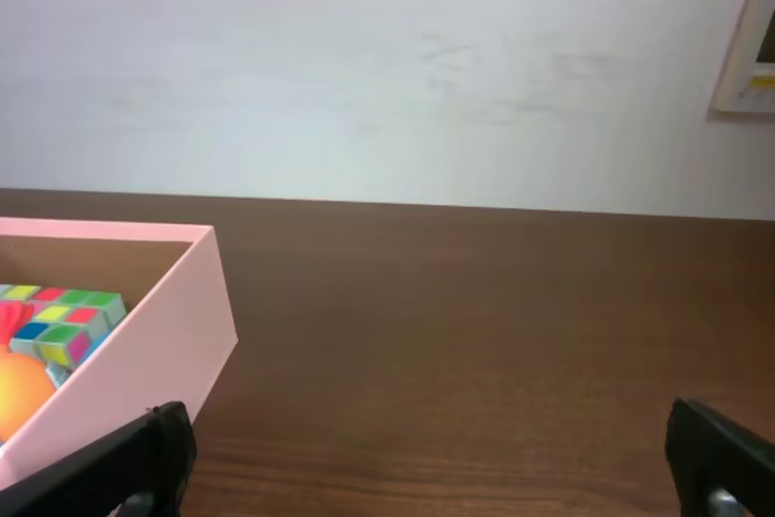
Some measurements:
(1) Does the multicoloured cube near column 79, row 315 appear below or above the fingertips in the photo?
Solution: above
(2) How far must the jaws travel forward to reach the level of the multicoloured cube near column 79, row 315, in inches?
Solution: 7.3in
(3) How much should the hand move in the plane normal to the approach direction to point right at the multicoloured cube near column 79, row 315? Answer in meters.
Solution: left by 0.223m, then down by 0.089m
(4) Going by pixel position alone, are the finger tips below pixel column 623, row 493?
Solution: no
